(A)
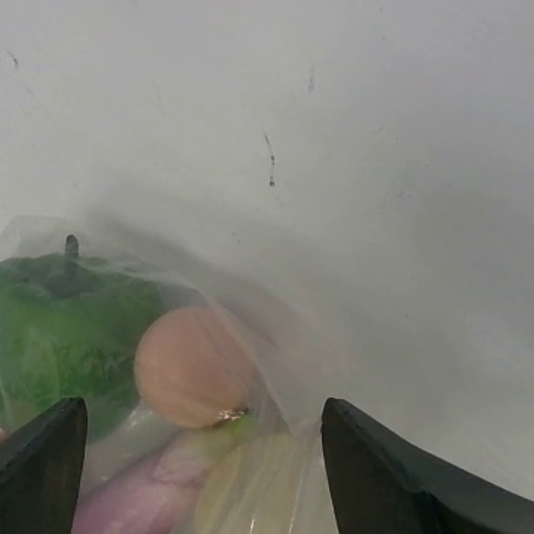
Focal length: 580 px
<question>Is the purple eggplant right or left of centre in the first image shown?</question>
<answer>left</answer>
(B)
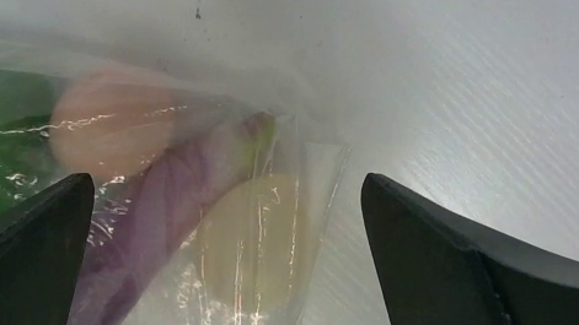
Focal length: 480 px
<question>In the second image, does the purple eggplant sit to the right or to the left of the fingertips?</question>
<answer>left</answer>
